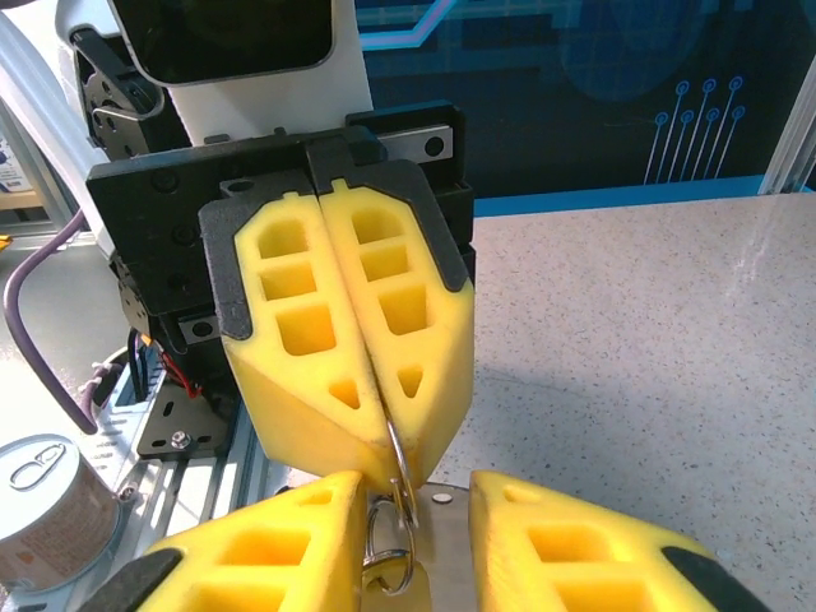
> What side-to-side motion aligns the claw with the tin can at (58, 509)?
206 mm left.
> Do the fingers need to come up or go down in the wrist cam's view to aim at the tin can at (58, 509)?
Down.
> Distance from the jaw tips to the tin can at (58, 509) along the approach axis?
Approximately 136 mm.
